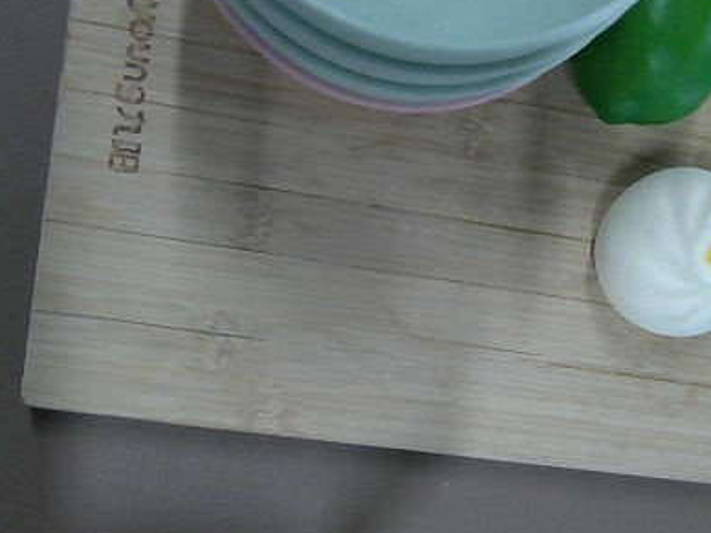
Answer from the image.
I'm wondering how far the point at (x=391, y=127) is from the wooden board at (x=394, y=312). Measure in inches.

around 2.6 in

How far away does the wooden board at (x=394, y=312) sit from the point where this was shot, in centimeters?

around 30.5 cm

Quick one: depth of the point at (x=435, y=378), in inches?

around 12.1 in

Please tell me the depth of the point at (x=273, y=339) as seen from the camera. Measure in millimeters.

around 301 mm

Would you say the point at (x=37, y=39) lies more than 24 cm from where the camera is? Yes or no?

yes

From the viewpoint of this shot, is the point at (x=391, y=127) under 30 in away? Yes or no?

yes

